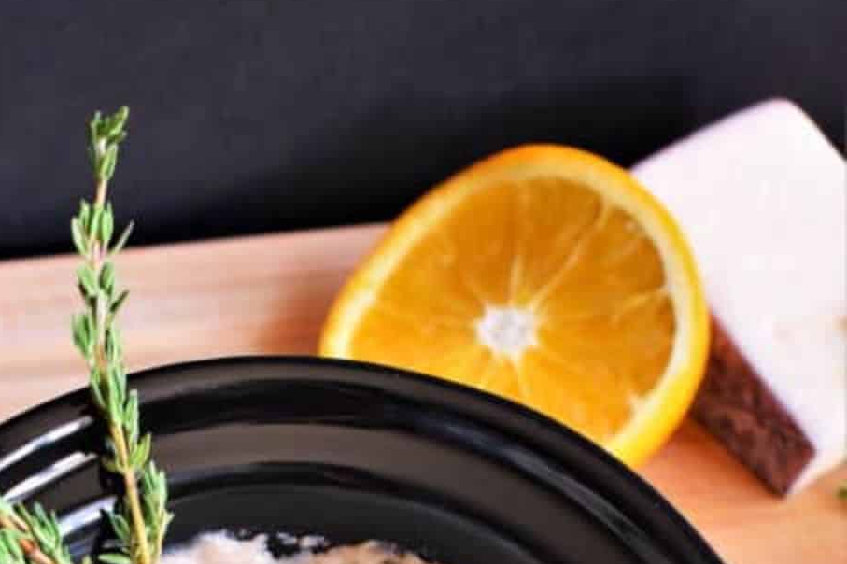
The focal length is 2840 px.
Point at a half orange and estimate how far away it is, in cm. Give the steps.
Pixel: (538, 296)
Edge pixels: (370, 256), (706, 336)
Span in the image = √((706 - 370)² + (336 - 256)²) = 345 px
True span ≈ 7.4 cm
Depth = focal length · true span / span in the image = 2840 · 7.4 / 345 = 60.9 cm
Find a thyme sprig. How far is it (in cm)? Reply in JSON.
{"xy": [119, 399], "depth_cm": 49.2}
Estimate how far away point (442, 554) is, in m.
0.524
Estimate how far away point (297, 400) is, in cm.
52.0
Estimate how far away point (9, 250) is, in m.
0.673
